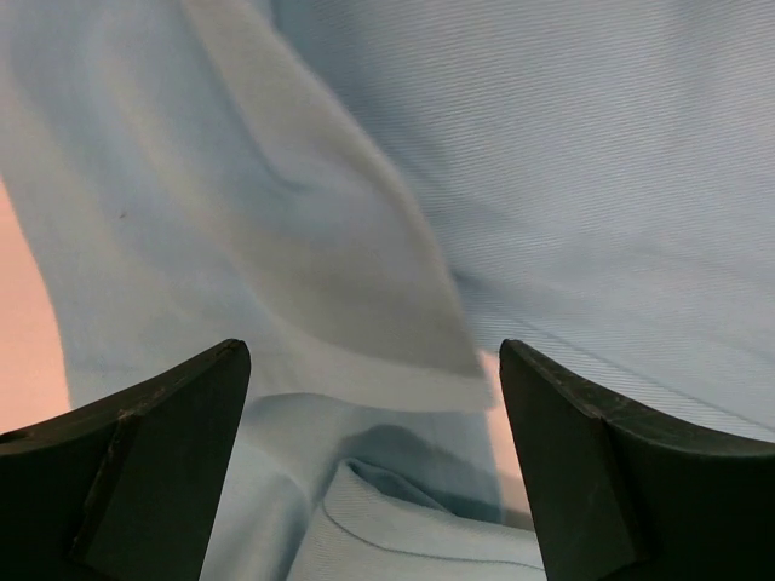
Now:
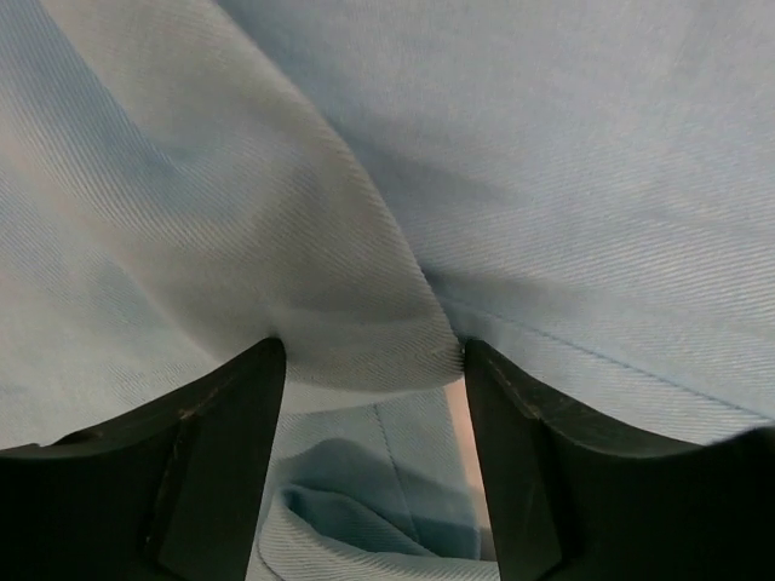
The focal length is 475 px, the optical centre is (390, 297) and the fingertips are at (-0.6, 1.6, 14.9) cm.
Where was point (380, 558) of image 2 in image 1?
[433, 513]
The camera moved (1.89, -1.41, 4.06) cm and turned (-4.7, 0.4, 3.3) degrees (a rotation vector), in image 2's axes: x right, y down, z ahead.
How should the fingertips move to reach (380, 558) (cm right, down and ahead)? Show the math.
Match in image 1: (433, 513)
Lens distortion: small
Without the rotation = (433, 513) rotated by (4.7, -0.4, -3.3) degrees = (439, 465)
Disparity in y = 465 - 558 = -93 px
Pixels from centre = 465 - 297 = 168 px
Depth = (focal length * move down - pixels from centre * move ahead) / disparity = (475 * (-1.41) - 168 * 4.06) / (-93) = (-669.75 - 682.08) / (-93) = -1351.83 / (-93) = 14.5 cm
Right of the camera = (x - centre x) * depth / focal length = (380 - 390) * 14.5 / 475 = -0.3 cm
Down from the camera = (y - centre y) * depth / focal length = (558 - 297) * 14.5 / 475 = 8.0 cm
Offset = (right, down, depth) - fingertips = (-0.3, 8.0, 14.5) - (-0.6, 1.6, 14.9) = (0.3, 6.4, -0.4) cm
Is that point where the fingertips would close? no
